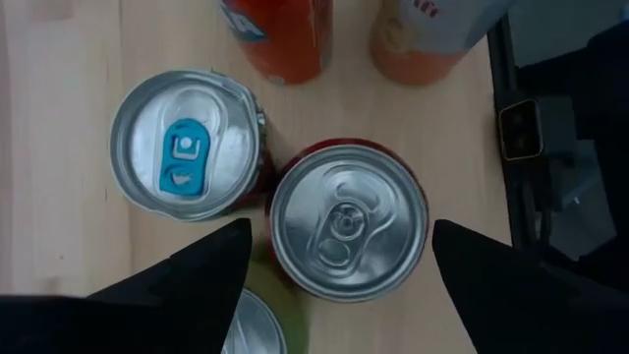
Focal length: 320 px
**Question:** Can you tell if the point at (500,223) is more than 40 centimetres away from the camera?
A: No
B: Yes
**Answer:** A: No

**Question:** Which has more distance from the camera: the point at (186,309) or the point at (604,202)?
A: the point at (604,202)
B: the point at (186,309)
**Answer:** A: the point at (604,202)

**Question:** Which of the point at (409,139) or the point at (568,324) is the shorter distance from the camera?
A: the point at (568,324)
B: the point at (409,139)
**Answer:** A: the point at (568,324)

**Question:** depth of the point at (262,95) relative to the point at (557,290), how much more
A: 26 centimetres
B: 38 centimetres
C: 18 centimetres
D: 54 centimetres
**Answer:** C: 18 centimetres

**Question:** If you measured straight from the point at (500,223) to the point at (409,139) with a ruler, what would you get?
A: 12 centimetres
B: 18 centimetres
C: 27 centimetres
D: 41 centimetres
**Answer:** A: 12 centimetres

